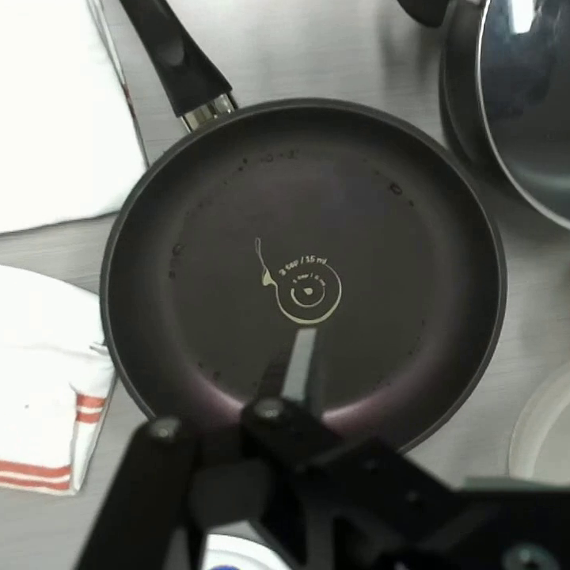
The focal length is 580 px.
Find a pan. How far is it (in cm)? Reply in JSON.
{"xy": [302, 222], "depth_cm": 48.1}
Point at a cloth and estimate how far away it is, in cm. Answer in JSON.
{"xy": [10, 100], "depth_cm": 42.7}
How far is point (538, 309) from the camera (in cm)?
53.6
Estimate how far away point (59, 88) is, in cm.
42.9
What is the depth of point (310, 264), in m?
0.49
